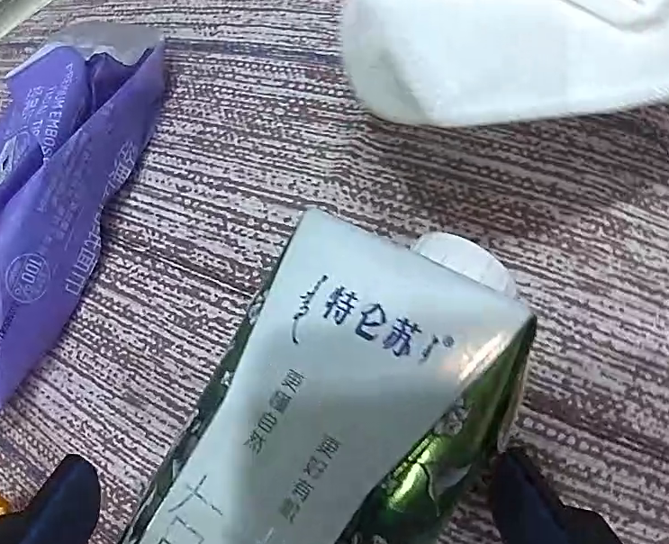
what is distance of the spot at pixel 61,409 to the camera
Round it.

6 inches

what is distance of the spot at pixel 476,412 to the camera
Round it.

3 inches

what is distance of the spot at pixel 574,55 to the camera
Round it.

4 inches

what is distance of the spot at pixel 125,168 to the camera
Round it.

7 inches

